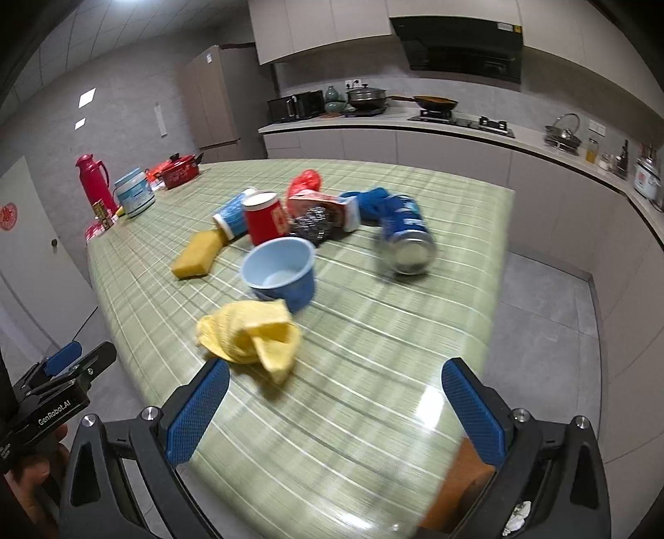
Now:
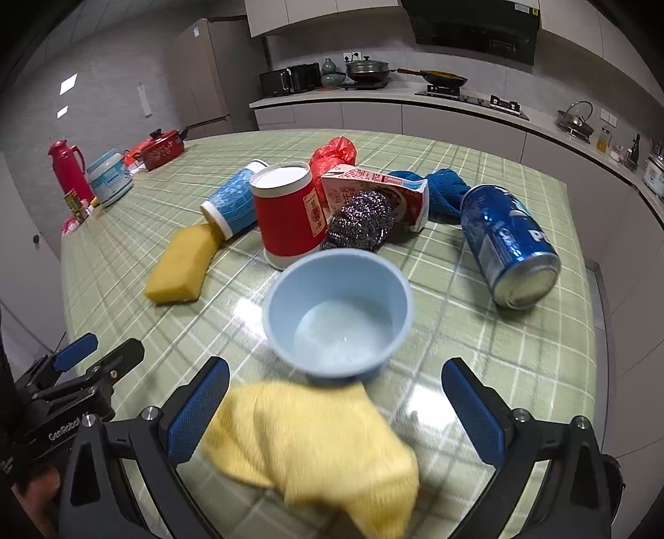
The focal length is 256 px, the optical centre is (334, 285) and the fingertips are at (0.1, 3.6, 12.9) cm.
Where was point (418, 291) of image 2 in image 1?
[340, 265]
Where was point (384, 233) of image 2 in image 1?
[324, 232]
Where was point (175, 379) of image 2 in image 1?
[188, 316]
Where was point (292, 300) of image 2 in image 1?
[258, 266]
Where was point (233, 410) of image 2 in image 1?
[217, 316]
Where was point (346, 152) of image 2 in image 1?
[311, 181]
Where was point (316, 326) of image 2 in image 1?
[271, 281]
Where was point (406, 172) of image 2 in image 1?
[356, 192]
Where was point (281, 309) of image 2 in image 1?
[251, 268]
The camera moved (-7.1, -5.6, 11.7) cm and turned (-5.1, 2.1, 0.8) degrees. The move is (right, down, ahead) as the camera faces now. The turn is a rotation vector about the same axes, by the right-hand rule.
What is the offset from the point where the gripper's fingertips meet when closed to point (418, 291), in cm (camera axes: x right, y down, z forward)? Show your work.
Same point in image 1: (340, 265)
Lens distortion: small
Without the rotation = (340, 265) rotated by (5.1, -2.1, -0.8) degrees = (330, 242)
Parallax in x = 330 - 418 = -88 px
Pixels from centre = 330 - 334 = -4 px
Depth = (focal length * move right - pixels from centre * move ahead) / parallax = (256 * (-7.1) - (-4) * 11.7) / (-88) = (-1817.6 - (-46.8)) / (-88) = -1770.8 / (-88) = 20.1 cm
Right of the camera ≈ 6.9 cm
Down from the camera ≈ 0.4 cm
Offset = (right, down, depth) - fingertips = (6.9, 0.4, 20.1) - (0.1, 3.6, 12.9) = (6.8, -3.2, 7.2) cm
Between the fingers? no
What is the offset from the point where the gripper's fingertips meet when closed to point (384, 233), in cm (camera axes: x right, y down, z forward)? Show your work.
Same point in image 1: (324, 232)
Lens distortion: small
Without the rotation = (324, 232) rotated by (5.1, -2.1, -0.8) degrees = (313, 208)
Parallax in x = 313 - 384 = -71 px
Pixels from centre = 313 - 334 = -21 px
Depth = (focal length * move right - pixels from centre * move ahead) / parallax = (256 * (-7.1) - (-21) * 11.7) / (-71) = (-1817.6 - (-245.7)) / (-71) = -1571.9 / (-71) = 22.1 cm
Right of the camera ≈ 4.5 cm
Down from the camera ≈ -4.6 cm
Offset = (right, down, depth) - fingertips = (4.5, -4.6, 22.1) - (0.1, 3.6, 12.9) = (4.4, -8.2, 9.2) cm
Between the fingers? no
